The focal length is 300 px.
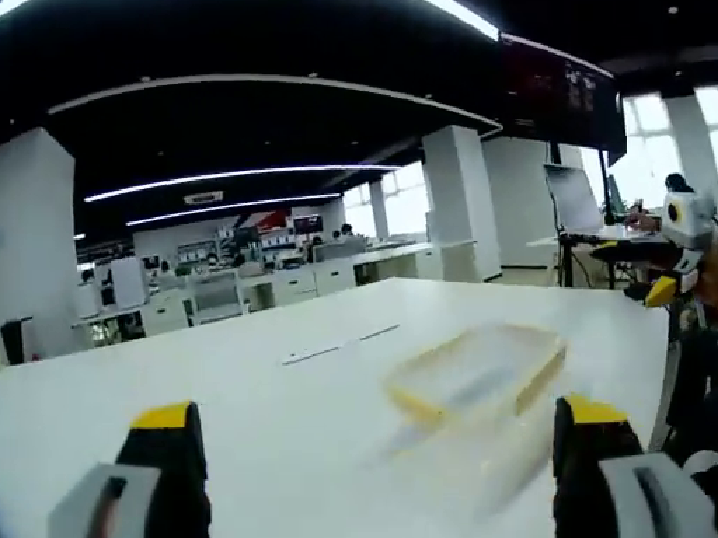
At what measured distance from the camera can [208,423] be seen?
1.133 feet

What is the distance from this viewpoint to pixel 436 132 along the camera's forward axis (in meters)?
4.36

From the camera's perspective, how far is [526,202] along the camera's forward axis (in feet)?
14.61

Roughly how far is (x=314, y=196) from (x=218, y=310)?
4338 mm

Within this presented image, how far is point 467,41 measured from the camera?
2177mm

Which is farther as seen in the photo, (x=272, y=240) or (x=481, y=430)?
(x=272, y=240)

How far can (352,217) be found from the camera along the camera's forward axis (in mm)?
5907

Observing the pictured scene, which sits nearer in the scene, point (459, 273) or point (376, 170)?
point (459, 273)

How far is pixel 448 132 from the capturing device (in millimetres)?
4160

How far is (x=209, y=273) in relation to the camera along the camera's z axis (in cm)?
219.4

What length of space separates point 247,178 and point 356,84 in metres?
3.43

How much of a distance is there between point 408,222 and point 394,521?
226.42 inches

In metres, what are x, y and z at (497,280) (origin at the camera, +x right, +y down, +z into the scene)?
(2.192, 0.190, 4.341)

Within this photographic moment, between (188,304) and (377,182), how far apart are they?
450.4 cm

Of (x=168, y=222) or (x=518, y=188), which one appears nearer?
(x=518, y=188)

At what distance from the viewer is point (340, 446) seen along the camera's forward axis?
0.947 feet

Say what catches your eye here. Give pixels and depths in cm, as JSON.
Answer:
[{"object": "white bench", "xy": [208, 411], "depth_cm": 38.2}]

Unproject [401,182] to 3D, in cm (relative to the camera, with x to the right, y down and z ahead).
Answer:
(84.0, -171.9, 567.6)
